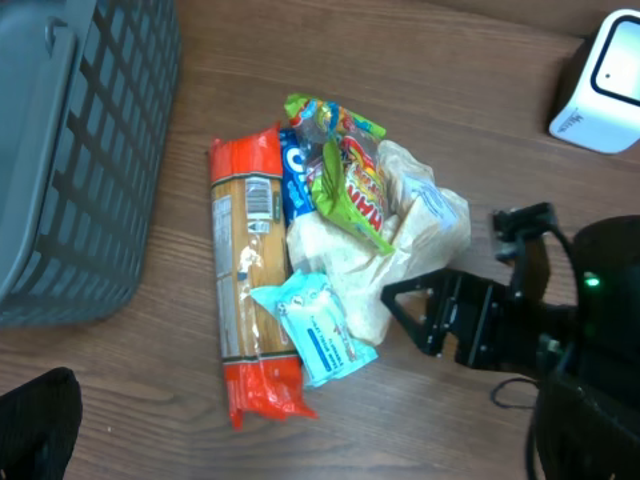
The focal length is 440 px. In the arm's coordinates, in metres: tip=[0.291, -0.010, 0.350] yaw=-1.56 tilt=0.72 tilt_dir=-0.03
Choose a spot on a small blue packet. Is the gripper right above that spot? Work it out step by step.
Small blue packet: at (303, 302)
Spot straight below the gripper: (285, 367)
Offset right in the image ≈ 0.014 m
Offset up in the image ≈ 0.058 m
Image right, in the arm's axes = (cos(yaw), sin(yaw)) = (cos(-1.56), sin(-1.56)) = (0.011, -1.000)
Image up, in the arm's axes = (-sin(yaw), cos(yaw)) = (1.000, 0.011)
Move = offset right · image right + offset up · image up = 0.014 · (0.011, -1.000) + 0.058 · (1.000, 0.011) = (0.058, -0.013) m
Goal = tip + move = (0.291, -0.010) + (0.058, -0.013) = (0.349, -0.023) m
Distance to move = √(0.058² + (-0.013)²) = 0.059 m
Lined up (within 0.02 m)? 0.059 ≥ 0.02, so no
